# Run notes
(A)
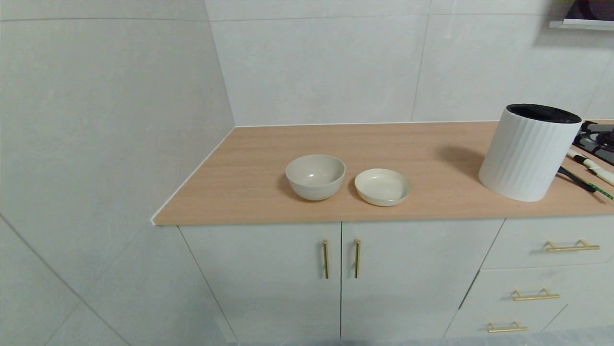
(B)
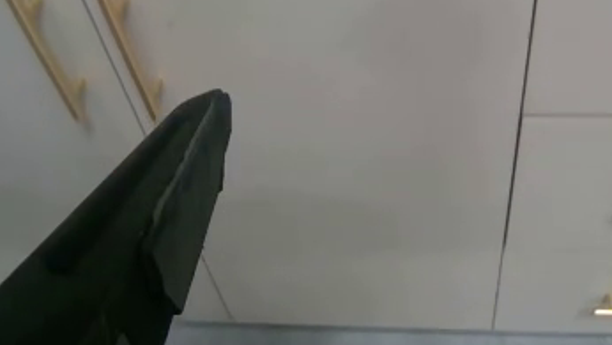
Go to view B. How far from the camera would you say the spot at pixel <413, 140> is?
552 millimeters
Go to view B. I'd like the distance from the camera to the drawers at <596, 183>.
560 millimeters
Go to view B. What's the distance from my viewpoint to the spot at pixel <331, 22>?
464 millimeters
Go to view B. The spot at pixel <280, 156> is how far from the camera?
598 millimeters
